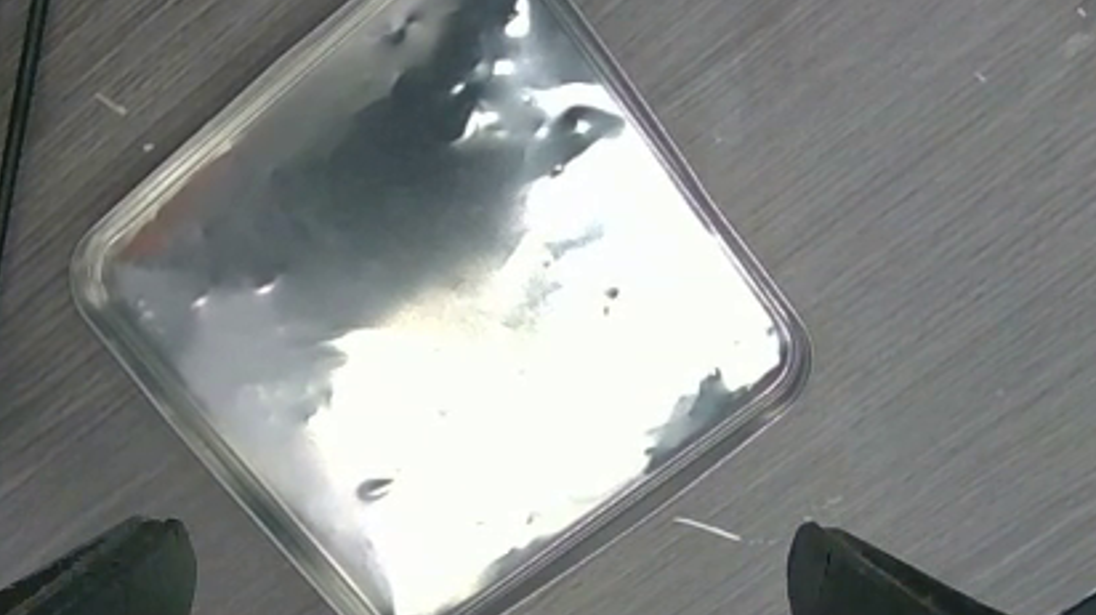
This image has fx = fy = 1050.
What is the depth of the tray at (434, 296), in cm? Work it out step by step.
Actual size ≈ 18.9 cm
Edge pixels: (265, 78), (616, 530)
Apparent size = sqrt((616 - 265)^2 + (530 - 78)^2) = 572 px
Distance = focal length * actual size / apparent size = 1050 * 18.9 / 572 = 34.7 cm
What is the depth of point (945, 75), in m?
0.323
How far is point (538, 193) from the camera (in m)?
0.335
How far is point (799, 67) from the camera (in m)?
0.324
